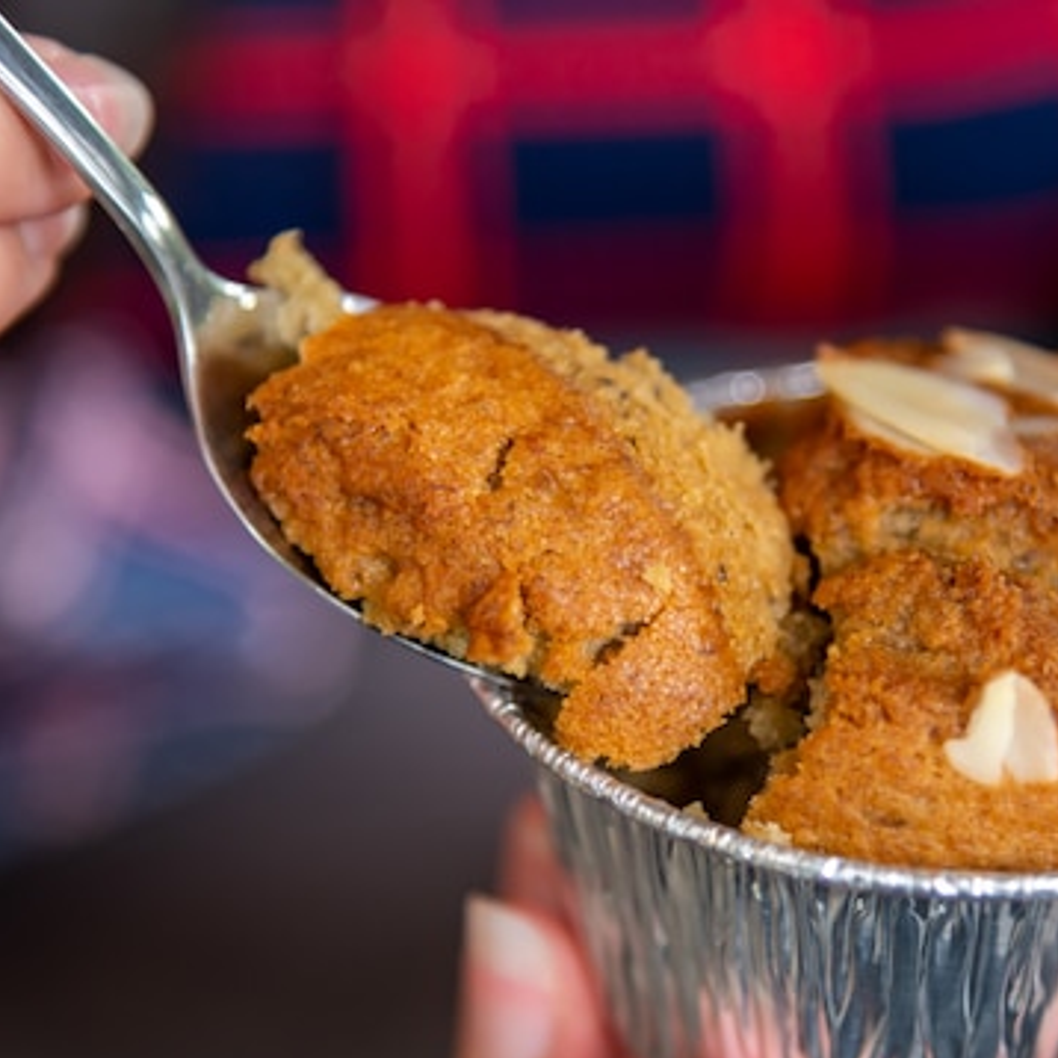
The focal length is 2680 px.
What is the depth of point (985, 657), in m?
0.200
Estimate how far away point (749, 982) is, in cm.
21.1
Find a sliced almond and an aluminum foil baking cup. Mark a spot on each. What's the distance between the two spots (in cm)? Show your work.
Sliced almond: at (923, 409), depth ~ 21.5 cm
Aluminum foil baking cup: at (947, 953), depth ~ 20.1 cm
Offset in the image plane ~ 4.2 cm
Depth offset = 21.5 - 20.1 = 1.4 cm
Straight-line distance = sqrt(offset in the image plane**2 + depth offset**2) = sqrt(4.2**2 + 1.4**2) = 4.4 cm
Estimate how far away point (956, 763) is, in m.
0.195
